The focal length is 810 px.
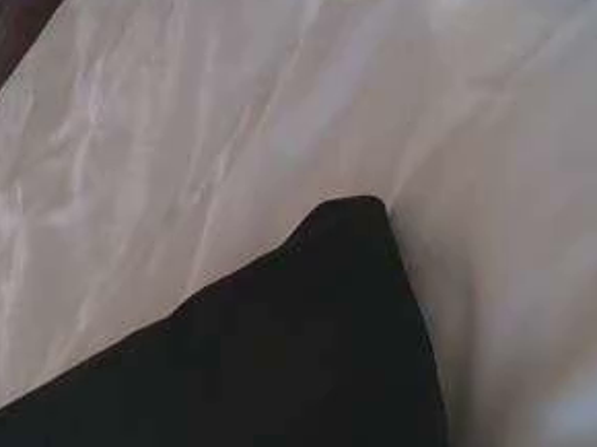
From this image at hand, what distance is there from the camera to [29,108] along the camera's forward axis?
3.375 feet

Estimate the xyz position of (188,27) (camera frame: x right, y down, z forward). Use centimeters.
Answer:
(-7.8, -13.6, 58.2)

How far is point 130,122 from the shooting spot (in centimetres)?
58.8

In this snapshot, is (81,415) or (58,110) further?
(58,110)

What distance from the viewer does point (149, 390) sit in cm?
27.9

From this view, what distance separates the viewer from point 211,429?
0.245m

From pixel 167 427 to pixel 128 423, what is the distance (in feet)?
0.070

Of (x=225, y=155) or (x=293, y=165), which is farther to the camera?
(x=225, y=155)

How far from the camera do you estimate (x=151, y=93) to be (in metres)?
0.581

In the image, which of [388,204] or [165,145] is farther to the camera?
[165,145]

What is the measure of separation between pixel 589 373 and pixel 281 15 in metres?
0.343

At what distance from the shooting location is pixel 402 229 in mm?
276

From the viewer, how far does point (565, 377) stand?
0.643ft

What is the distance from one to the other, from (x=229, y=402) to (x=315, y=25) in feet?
0.729

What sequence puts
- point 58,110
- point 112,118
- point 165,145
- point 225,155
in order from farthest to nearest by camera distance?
point 58,110 → point 112,118 → point 165,145 → point 225,155

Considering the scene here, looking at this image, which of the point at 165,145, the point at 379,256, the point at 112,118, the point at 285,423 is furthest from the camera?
the point at 112,118

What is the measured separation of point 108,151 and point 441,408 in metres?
0.447

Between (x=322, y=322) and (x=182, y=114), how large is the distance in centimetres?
30.7

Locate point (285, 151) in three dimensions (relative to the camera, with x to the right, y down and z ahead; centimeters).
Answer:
(-0.6, -3.1, 36.1)

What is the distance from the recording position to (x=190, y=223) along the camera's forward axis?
415 millimetres

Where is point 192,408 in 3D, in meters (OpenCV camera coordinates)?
(-0.034, 0.060, 0.257)

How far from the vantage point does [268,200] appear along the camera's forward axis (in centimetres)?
35.1

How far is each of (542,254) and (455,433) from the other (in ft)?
0.178
